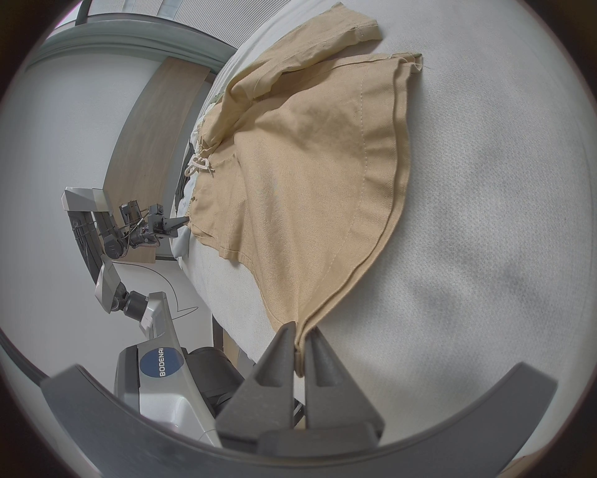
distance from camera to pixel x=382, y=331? 7.8 cm.
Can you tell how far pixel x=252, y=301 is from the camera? 17.2 cm.
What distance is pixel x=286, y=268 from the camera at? 12.8 cm.
